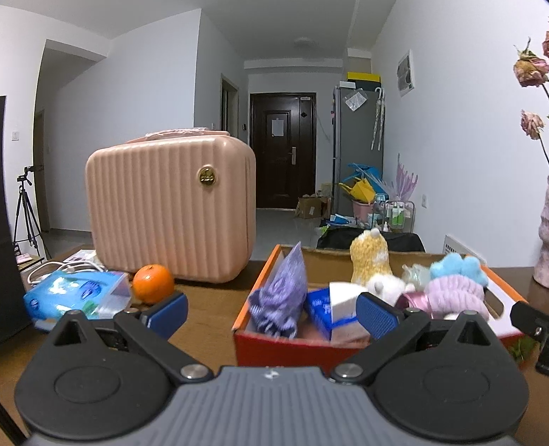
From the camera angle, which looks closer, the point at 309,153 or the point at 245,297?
the point at 245,297

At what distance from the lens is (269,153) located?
469.4 centimetres

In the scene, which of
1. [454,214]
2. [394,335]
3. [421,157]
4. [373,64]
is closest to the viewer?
[394,335]

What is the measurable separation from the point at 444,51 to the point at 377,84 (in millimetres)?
1638

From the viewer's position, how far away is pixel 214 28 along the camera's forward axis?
2.600m

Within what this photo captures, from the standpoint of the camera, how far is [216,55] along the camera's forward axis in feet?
9.276

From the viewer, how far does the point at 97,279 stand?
289mm

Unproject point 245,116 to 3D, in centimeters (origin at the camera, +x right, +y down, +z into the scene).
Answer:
(-50.7, -189.0, 441.0)

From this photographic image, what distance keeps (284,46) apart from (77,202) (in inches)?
150.23

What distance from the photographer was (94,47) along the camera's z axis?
2.138 metres

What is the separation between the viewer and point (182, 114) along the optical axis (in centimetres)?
247.9

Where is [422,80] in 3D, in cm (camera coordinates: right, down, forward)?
(106.9, -103.7, 148.0)

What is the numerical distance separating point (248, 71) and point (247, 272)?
4704mm

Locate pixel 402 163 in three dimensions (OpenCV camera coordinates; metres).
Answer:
(1.144, -0.538, 2.130)

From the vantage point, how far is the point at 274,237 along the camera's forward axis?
3.257 meters

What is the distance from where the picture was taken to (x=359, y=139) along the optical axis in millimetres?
2759

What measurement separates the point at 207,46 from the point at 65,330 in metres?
3.336

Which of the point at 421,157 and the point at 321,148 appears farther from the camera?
the point at 321,148

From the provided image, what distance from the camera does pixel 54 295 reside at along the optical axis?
0.244 metres

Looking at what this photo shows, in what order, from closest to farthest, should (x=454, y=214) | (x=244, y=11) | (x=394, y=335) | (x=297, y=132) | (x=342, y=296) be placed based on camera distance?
(x=394, y=335) < (x=342, y=296) < (x=454, y=214) < (x=244, y=11) < (x=297, y=132)

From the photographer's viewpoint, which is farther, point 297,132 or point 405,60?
point 297,132

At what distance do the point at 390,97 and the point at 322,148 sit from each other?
223.1 cm

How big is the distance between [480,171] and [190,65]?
2.712 m
